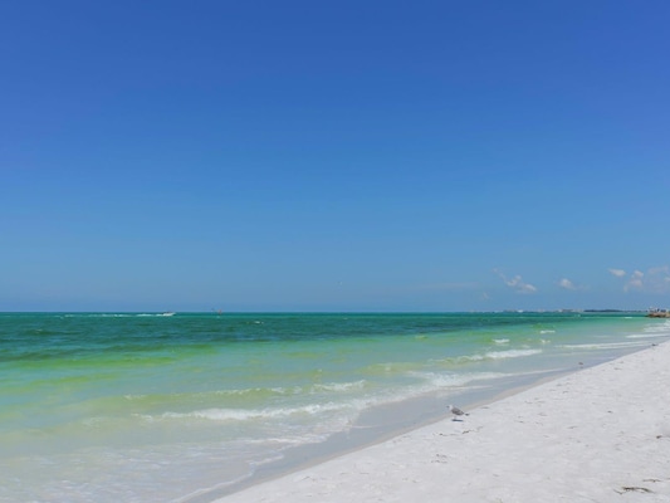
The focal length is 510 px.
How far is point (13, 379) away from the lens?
16.3 meters

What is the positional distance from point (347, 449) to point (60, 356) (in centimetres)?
2055

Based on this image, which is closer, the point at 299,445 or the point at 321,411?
the point at 299,445

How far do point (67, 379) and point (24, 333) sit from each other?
30841 millimetres

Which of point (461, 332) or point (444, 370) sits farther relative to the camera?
point (461, 332)

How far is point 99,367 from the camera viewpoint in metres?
19.3

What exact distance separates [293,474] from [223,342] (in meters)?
29.1

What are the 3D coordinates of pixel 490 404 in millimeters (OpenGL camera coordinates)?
(3330, -3263, -10843)

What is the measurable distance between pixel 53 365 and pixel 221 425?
44.5ft

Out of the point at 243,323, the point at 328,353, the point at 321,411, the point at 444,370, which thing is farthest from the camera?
the point at 243,323

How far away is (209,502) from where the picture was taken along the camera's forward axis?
5.78 m

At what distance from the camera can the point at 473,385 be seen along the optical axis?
578 inches

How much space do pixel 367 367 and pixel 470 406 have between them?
7.94 metres

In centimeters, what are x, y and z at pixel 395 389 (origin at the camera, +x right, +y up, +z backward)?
(167, -380, -1403)

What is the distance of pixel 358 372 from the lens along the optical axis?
17613 millimetres

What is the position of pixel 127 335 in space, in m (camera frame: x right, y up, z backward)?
(-17.06, -6.91, -42.30)

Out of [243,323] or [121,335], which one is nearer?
[121,335]

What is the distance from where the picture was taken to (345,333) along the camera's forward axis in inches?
1851

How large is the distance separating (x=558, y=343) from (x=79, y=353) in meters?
27.8

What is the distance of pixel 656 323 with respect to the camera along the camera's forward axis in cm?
7644

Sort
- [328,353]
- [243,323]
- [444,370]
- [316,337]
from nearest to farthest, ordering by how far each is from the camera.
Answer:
[444,370] → [328,353] → [316,337] → [243,323]

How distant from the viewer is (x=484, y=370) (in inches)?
727

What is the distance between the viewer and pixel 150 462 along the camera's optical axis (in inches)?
298
